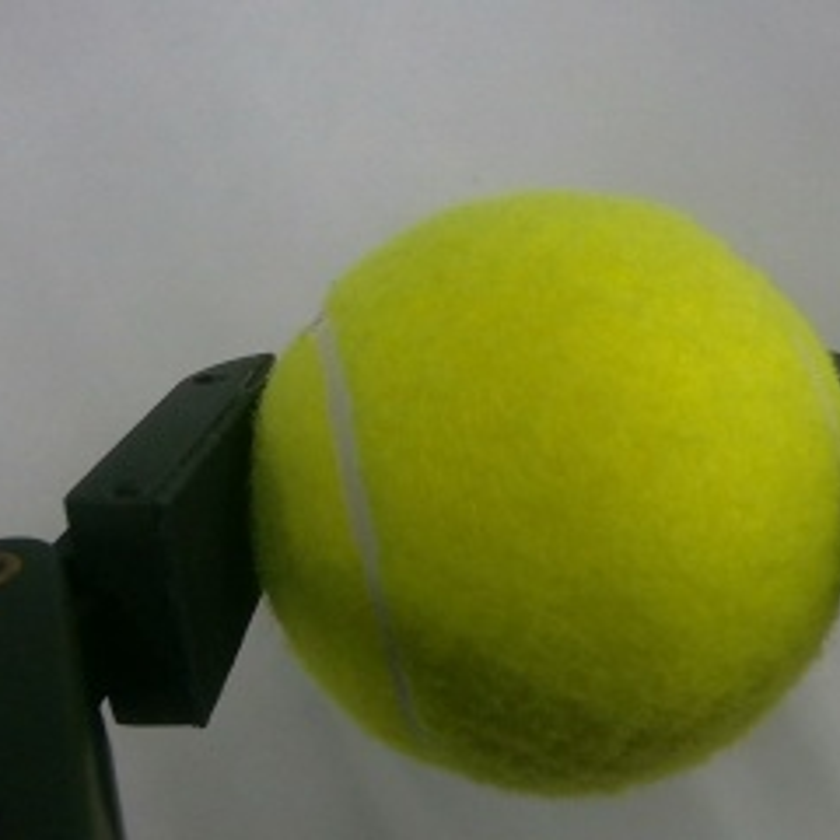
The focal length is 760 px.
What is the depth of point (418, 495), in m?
0.069
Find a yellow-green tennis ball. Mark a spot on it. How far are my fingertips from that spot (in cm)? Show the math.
Where the fingertips would meet: at (545, 463), depth ≈ 11.2 cm
Yellow-green tennis ball: at (554, 439), depth ≈ 6.8 cm
Forward = object depth - fingertip depth = 6.8 - 11.2 = -4.4 cm
Right of the fingertips ≈ -0.3 cm
Down from the fingertips ≈ -0.5 cm
Straight-line distance = sqrt(forward^2 + right^2 + down^2) = sqrt((-4.4)^2 + (-0.3)^2 + (-0.5)^2) = 4.4 cm
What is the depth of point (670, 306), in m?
0.072
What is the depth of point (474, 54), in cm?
15.7
